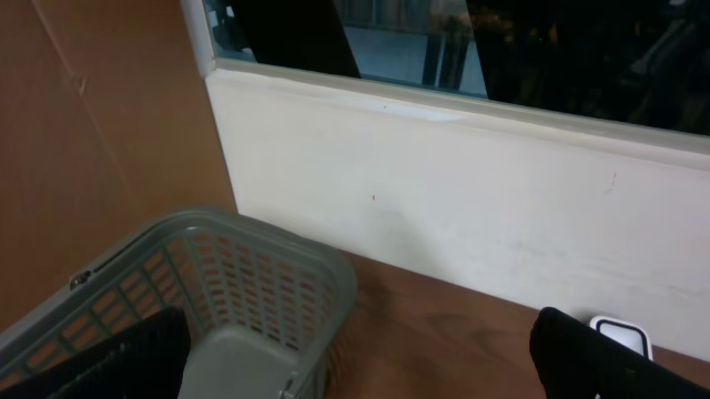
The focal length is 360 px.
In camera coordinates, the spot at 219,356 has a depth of 595 mm.
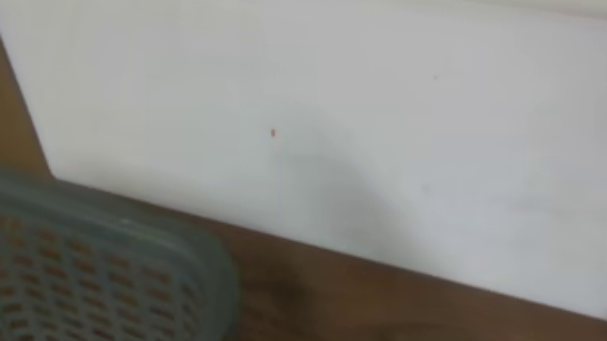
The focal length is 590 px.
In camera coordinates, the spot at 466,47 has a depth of 529 mm.
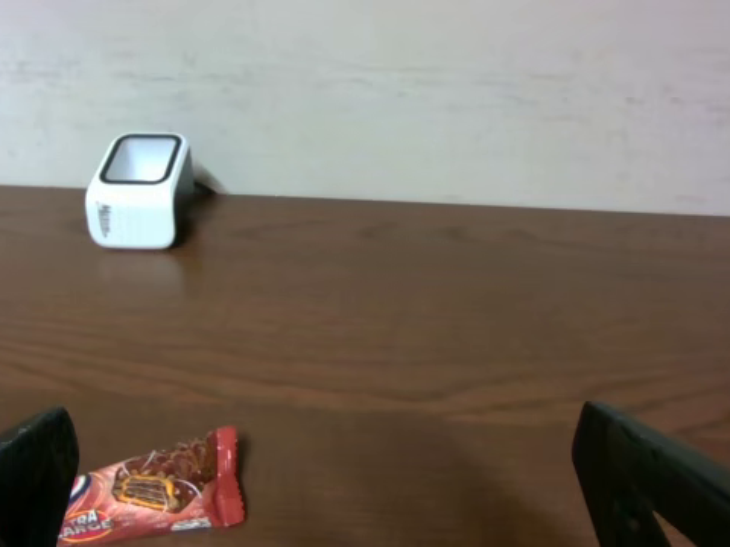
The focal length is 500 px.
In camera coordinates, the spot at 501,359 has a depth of 370 mm.
